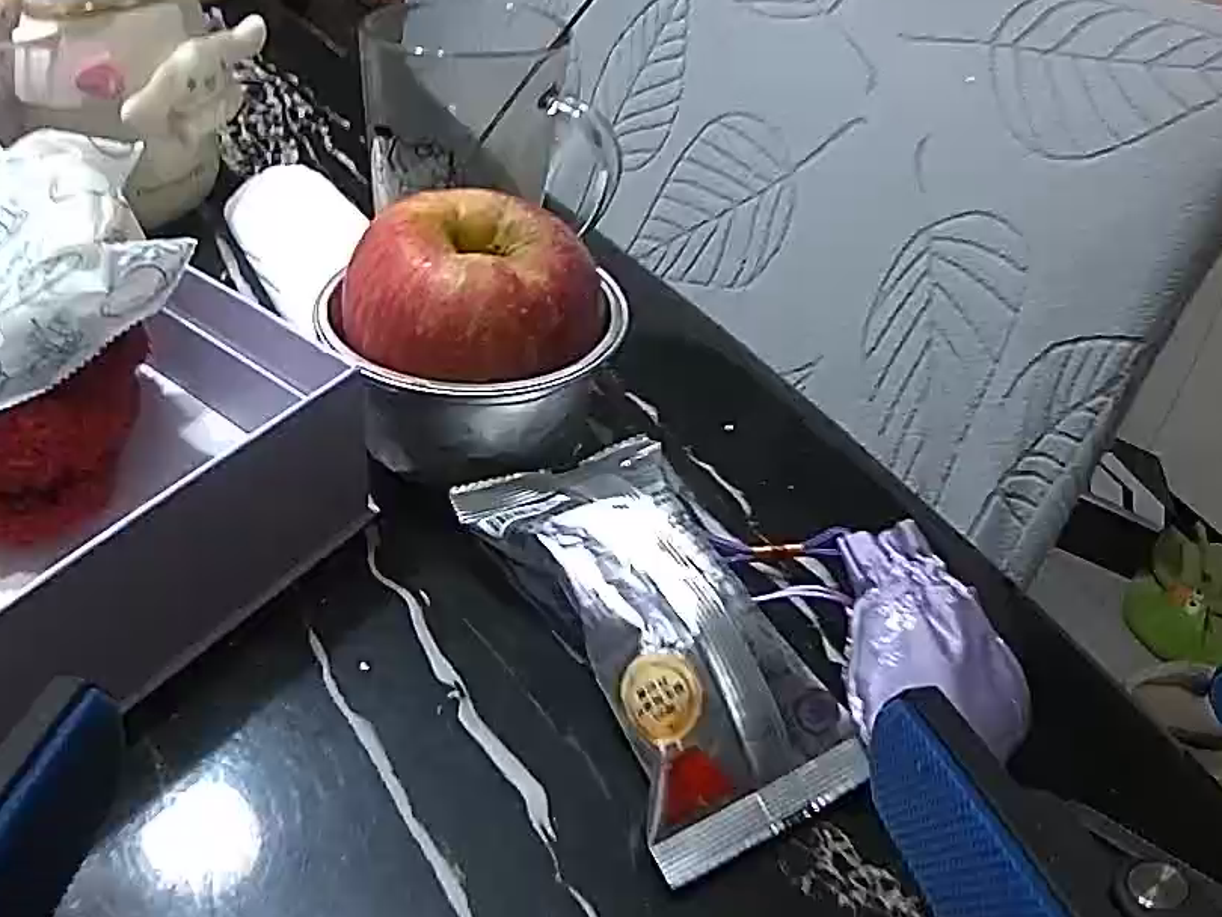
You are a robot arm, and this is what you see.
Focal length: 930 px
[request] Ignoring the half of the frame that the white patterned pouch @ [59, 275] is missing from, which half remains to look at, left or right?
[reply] left
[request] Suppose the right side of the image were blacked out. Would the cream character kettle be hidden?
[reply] no
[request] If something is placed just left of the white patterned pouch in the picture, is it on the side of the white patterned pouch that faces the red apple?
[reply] no
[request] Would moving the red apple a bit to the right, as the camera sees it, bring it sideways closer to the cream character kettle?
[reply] no
